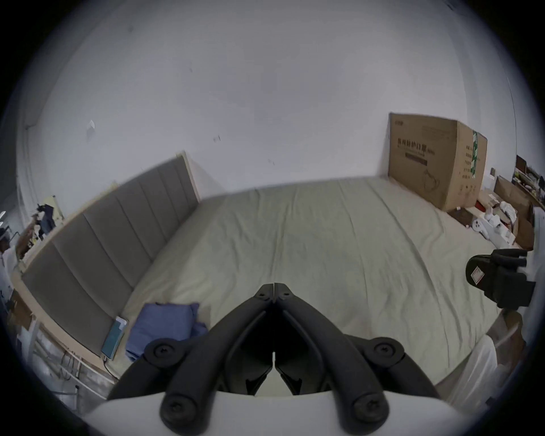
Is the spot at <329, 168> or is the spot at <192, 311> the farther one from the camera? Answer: spot at <329, 168>
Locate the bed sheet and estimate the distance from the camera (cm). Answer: <324, 250>, 50.5 centimeters
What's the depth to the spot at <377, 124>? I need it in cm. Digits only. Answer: 86.5
